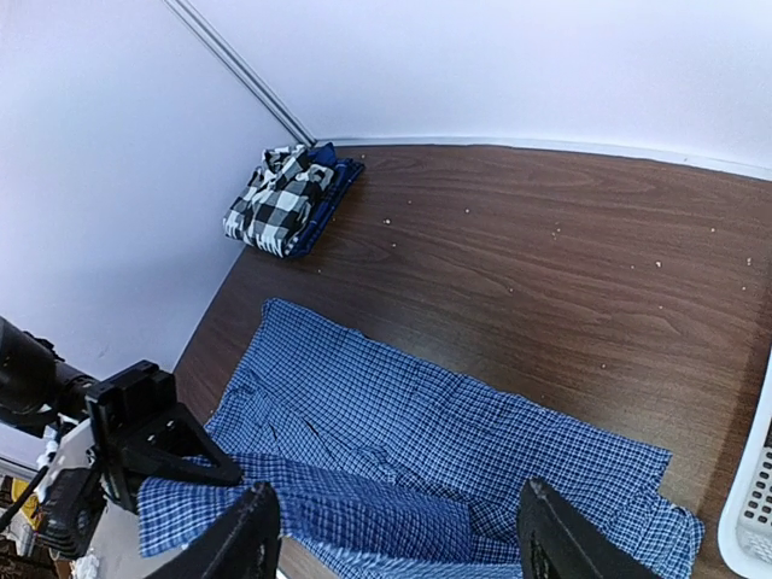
(1) Is the gripper more to the left than the blue shirt located at (422,436) is? Format: JSON
Solution: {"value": true}
(2) How far forward until the jaws are level with the blue shirt located at (422,436) (cm)? Format: JSON
Solution: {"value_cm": 26.0}
